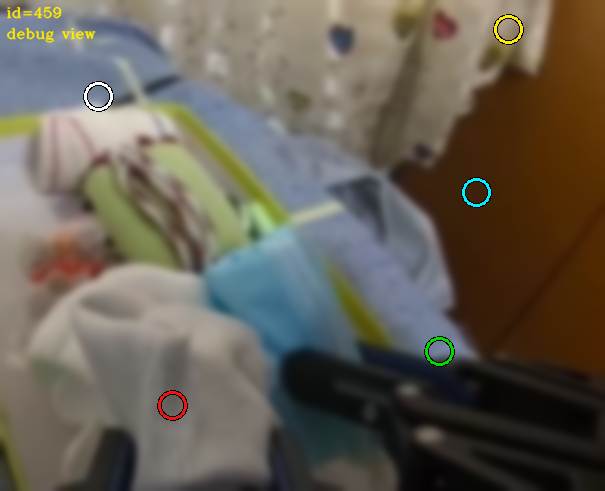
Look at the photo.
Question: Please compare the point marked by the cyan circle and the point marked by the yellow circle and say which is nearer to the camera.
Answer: point marked by the yellow circle

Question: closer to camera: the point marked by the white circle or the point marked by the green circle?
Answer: point marked by the green circle

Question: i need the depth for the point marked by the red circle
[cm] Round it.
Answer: 10

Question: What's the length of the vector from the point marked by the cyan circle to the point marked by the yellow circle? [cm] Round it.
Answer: 32

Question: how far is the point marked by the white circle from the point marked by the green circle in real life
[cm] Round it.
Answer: 29

